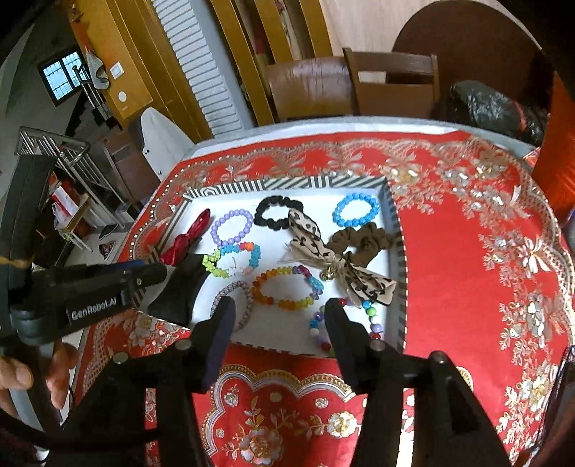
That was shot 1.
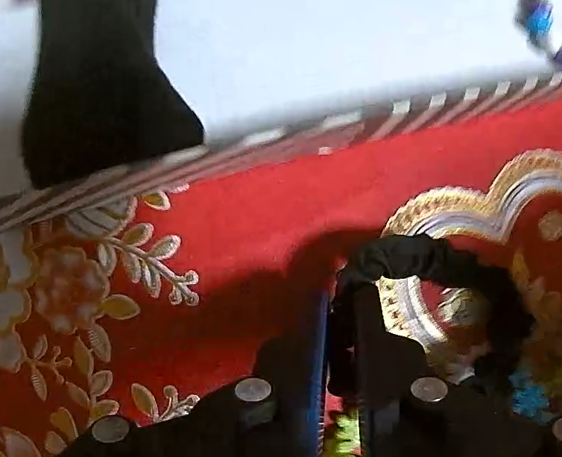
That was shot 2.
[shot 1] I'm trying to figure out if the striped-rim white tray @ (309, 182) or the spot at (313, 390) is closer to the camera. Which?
The spot at (313, 390) is nearer.
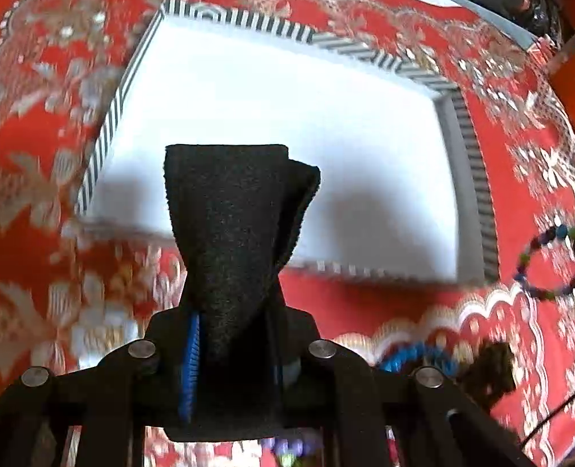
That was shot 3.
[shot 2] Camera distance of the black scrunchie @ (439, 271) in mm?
Close to 142 millimeters.
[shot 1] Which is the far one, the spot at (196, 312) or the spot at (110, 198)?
It's the spot at (110, 198).
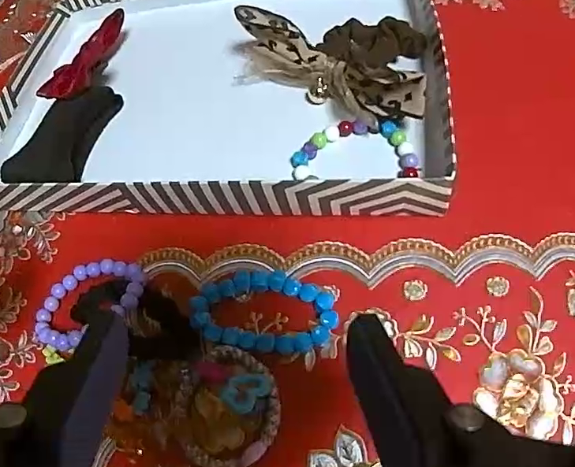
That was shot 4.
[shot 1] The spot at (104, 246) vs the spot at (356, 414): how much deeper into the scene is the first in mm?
Estimated 1687 millimeters.
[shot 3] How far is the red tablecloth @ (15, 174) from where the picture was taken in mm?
Somewhere near 204 millimeters.
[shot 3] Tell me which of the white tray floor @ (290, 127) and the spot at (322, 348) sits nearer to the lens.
That would be the spot at (322, 348).
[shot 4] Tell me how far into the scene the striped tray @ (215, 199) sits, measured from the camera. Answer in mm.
Roughly 261 millimeters.
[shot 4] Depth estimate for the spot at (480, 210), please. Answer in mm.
Somewhere near 253 millimeters.
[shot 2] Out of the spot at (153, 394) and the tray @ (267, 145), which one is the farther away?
The spot at (153, 394) is further.
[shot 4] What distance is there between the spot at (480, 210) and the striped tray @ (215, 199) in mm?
They're about 147 millimeters apart.
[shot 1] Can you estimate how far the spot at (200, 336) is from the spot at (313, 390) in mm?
That's roughly 148 millimeters.
